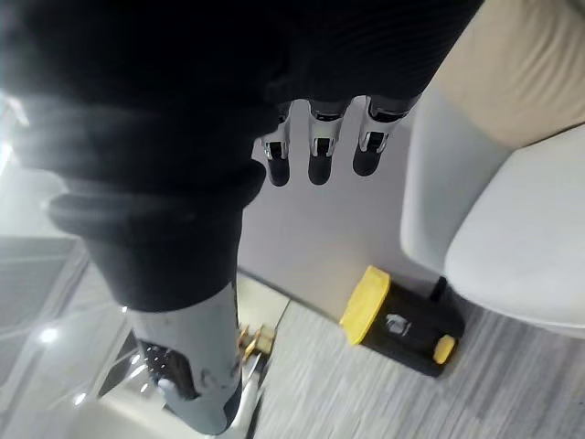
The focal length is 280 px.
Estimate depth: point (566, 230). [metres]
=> Roughly 0.488 metres.
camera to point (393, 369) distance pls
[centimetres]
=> Roughly 154.8 centimetres.
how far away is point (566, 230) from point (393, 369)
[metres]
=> Roughly 1.325 metres.
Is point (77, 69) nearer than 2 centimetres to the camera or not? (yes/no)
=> No.
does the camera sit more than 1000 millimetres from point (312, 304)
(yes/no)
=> Yes.
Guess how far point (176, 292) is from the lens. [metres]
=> Roughly 0.066 metres.
